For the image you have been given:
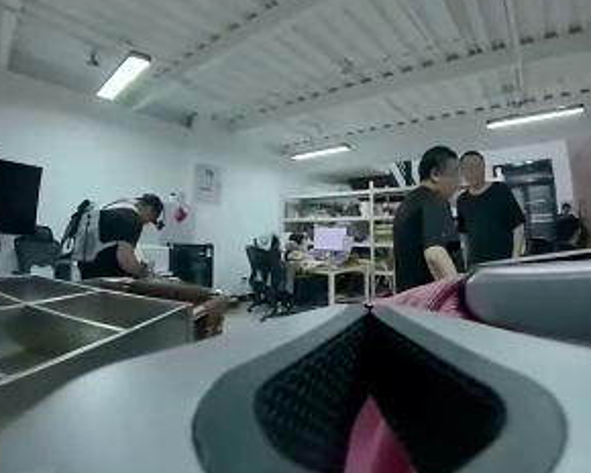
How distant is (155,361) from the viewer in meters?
0.083

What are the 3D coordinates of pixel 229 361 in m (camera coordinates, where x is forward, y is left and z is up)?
(0.082, 0.017, -0.032)

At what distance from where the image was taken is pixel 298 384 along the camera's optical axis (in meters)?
0.085

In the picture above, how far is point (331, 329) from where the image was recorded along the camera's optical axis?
0.327 feet

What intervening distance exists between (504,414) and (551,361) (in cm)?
2.2

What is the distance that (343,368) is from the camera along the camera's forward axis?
0.104 metres

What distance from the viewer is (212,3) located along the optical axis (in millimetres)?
1894

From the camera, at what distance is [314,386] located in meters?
0.091

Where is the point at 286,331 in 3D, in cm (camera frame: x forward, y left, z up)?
(9.7, 0.3, -2.9)

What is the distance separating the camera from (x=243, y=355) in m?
0.085

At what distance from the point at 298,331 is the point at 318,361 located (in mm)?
11

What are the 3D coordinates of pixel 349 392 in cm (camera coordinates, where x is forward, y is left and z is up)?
(10.9, -1.7, -5.6)

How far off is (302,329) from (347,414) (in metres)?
0.039

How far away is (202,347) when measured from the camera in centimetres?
9.0

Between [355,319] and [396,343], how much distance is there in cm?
1.6

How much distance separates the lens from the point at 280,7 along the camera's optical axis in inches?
73.14

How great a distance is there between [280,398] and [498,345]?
0.058m
